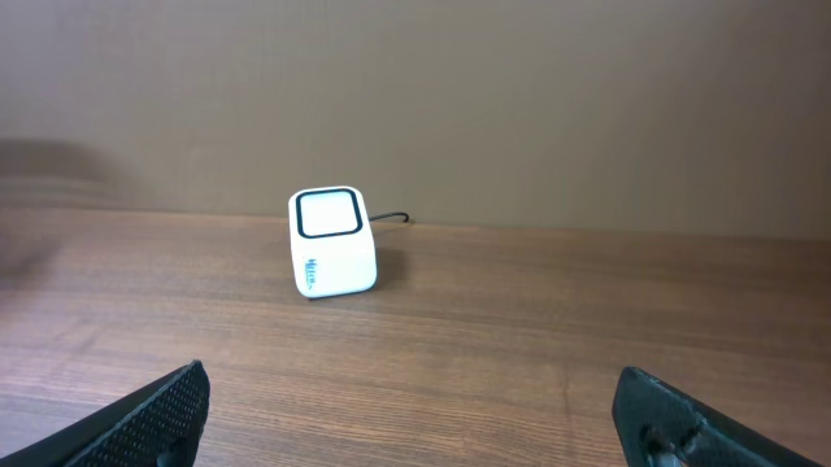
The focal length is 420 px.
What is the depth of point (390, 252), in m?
0.572
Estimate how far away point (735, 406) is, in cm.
32.7
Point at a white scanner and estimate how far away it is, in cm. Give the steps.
Location: (333, 245)
Opposite edges: (292, 246), (371, 236)
Apparent size = sqrt((371 - 292)^2 + (246 - 236)^2) = 80 px
Real size: about 8.8 cm
Distance from the camera = focal length * real size / apparent size = 420 * 8.8 / 80 = 46.2 cm
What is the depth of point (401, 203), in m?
0.648
